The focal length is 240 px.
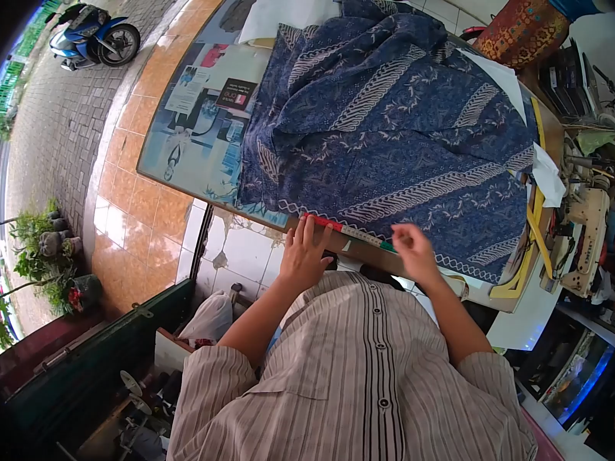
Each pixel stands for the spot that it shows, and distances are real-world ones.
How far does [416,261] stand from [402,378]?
0.223m

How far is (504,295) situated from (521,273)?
0.094 metres

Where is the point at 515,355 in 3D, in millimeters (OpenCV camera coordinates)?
(1429, 885, 986)

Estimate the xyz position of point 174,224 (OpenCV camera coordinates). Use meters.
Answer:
(-0.931, -0.043, 1.472)

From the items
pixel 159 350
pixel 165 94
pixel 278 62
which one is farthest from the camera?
pixel 159 350

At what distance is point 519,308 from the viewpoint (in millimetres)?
615

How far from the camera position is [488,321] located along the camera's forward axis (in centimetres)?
64.3

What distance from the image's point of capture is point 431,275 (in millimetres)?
380

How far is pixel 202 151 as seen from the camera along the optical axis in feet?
1.767

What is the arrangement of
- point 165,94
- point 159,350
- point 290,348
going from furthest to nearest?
point 159,350
point 165,94
point 290,348

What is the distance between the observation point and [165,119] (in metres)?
0.533

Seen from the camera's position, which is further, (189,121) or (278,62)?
(189,121)

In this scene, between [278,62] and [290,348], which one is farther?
[278,62]

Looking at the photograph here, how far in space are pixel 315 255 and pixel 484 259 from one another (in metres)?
0.467

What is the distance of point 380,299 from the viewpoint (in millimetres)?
376

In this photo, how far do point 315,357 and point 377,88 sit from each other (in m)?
0.515

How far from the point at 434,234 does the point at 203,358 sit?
0.553 m

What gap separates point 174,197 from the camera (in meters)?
1.465

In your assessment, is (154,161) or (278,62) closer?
(278,62)

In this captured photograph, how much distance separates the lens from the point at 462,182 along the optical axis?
48.9cm

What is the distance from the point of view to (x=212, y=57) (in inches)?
19.62

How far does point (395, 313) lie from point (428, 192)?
312 millimetres

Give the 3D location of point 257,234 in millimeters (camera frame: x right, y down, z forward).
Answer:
(-304, 22, 1417)
